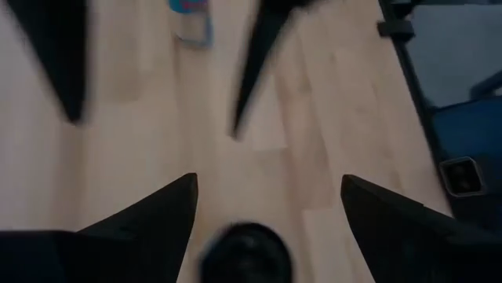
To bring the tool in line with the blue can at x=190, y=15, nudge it left.
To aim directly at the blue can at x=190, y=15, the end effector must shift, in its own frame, up.
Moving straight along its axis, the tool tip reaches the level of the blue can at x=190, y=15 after 9.3 inches.
